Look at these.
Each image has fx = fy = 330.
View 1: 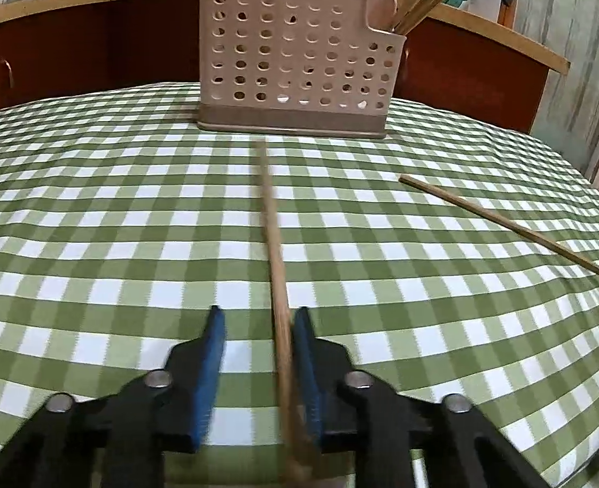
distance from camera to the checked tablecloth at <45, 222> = 15 cm
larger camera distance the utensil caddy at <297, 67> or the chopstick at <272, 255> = The utensil caddy
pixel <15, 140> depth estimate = 24 cm
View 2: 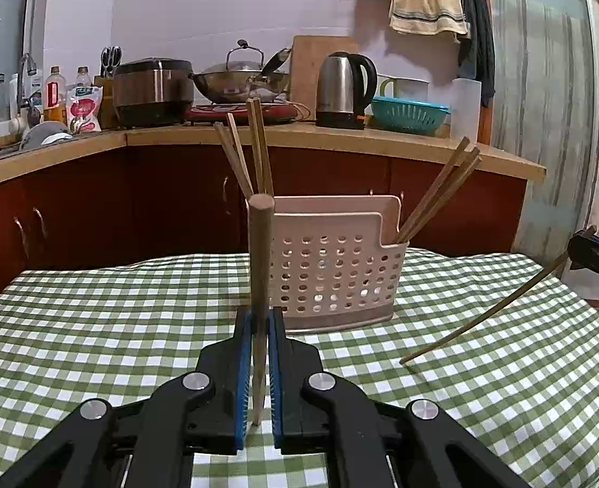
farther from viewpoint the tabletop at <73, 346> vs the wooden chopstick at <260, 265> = The tabletop
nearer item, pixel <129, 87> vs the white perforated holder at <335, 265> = The white perforated holder at <335, 265>
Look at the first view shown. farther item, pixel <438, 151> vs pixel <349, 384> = Pixel <438, 151>
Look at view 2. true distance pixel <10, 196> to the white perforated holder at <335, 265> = 63 cm
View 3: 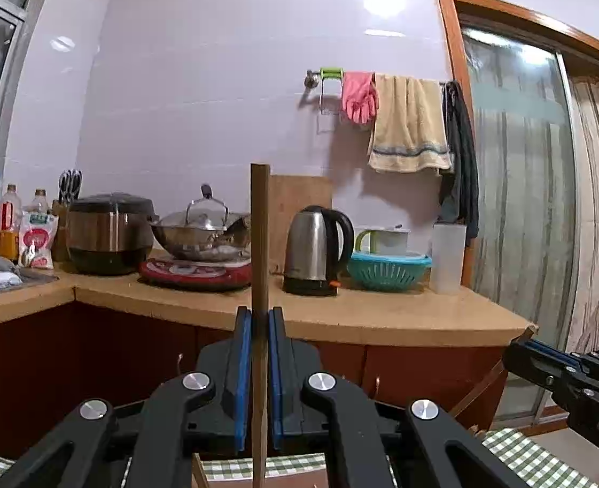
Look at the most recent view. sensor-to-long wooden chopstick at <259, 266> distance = 11 cm
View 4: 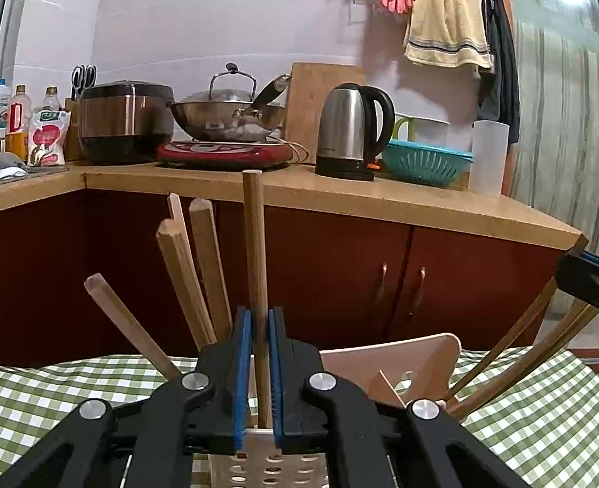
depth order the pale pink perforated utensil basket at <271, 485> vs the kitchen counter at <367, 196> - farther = The kitchen counter
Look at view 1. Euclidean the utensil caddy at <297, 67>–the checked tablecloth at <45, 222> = 22 cm
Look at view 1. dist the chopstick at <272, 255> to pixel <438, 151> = 24 cm
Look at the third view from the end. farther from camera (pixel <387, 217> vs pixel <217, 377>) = Pixel <387, 217>
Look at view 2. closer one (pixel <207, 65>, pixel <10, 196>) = Pixel <10, 196>
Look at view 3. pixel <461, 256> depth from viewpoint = 93 cm
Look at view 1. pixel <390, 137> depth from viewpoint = 32 cm
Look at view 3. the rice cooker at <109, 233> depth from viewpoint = 82 cm
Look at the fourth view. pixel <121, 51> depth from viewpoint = 108 cm
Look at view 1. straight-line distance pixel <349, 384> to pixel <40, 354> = 12 cm
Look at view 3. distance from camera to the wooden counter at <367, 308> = 76 cm
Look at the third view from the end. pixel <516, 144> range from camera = 130 cm
